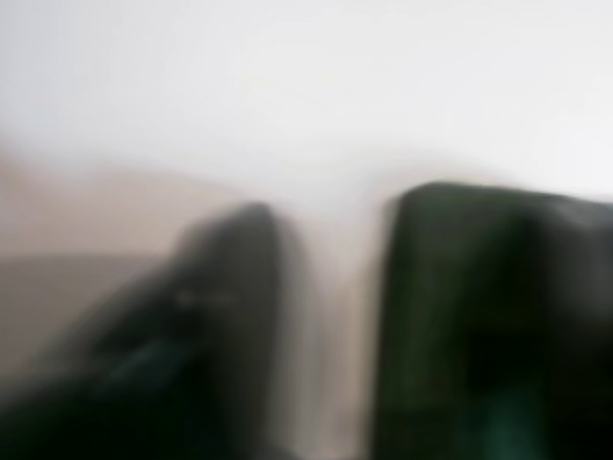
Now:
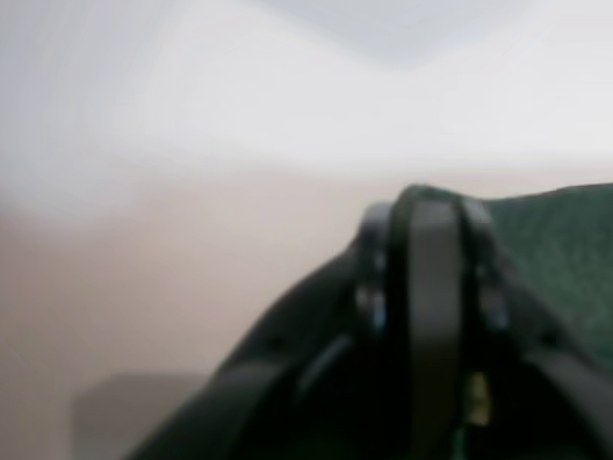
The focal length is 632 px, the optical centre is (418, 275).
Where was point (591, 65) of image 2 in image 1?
out of view
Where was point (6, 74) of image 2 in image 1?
out of view
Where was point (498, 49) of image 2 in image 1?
out of view
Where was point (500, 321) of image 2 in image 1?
on the gripper
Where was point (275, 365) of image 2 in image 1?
on the gripper
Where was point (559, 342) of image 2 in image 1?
on the gripper
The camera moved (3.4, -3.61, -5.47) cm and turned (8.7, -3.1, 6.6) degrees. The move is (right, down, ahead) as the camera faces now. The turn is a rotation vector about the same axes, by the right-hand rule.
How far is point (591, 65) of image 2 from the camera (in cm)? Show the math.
Match in image 1: out of view, so can't triangulate
Depth by eye ≈ 16.9 cm
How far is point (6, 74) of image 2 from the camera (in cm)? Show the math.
Match in image 1: out of view, so can't triangulate
Depth by eye ≈ 18.0 cm
